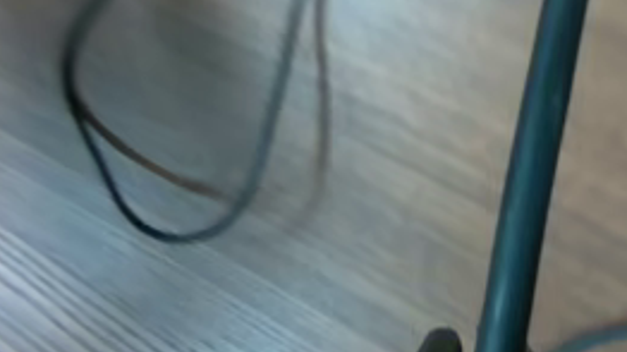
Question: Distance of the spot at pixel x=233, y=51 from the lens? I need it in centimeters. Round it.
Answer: The spot at pixel x=233, y=51 appears at a camera distance of 31 centimeters.

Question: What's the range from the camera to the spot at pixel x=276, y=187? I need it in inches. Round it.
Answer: In camera coordinates, the spot at pixel x=276, y=187 has a depth of 12 inches.

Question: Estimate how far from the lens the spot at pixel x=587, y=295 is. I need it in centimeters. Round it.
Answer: The spot at pixel x=587, y=295 appears at a camera distance of 25 centimeters.

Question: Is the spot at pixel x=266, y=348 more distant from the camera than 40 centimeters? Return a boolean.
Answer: False

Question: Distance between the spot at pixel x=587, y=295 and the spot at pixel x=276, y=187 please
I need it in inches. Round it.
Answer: distance from the spot at pixel x=587, y=295 to the spot at pixel x=276, y=187 is roughly 5 inches

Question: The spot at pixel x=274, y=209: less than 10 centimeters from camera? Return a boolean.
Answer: False

